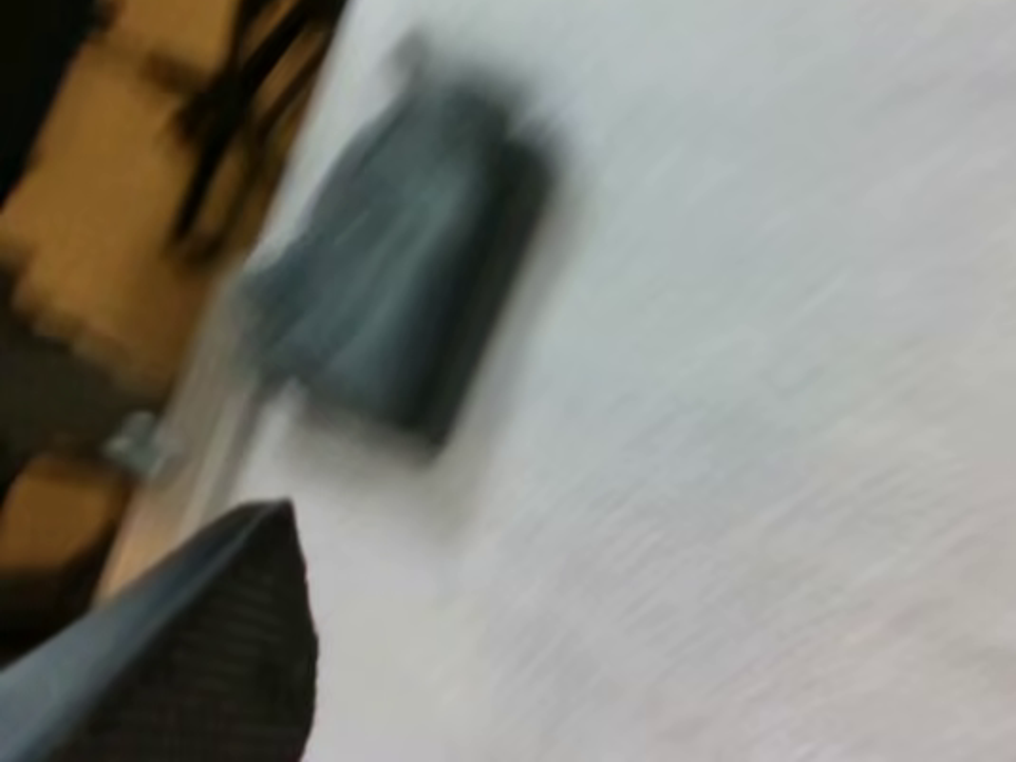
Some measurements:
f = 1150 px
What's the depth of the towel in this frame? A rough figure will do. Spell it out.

fifty-four centimetres

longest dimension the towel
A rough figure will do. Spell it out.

nineteen centimetres

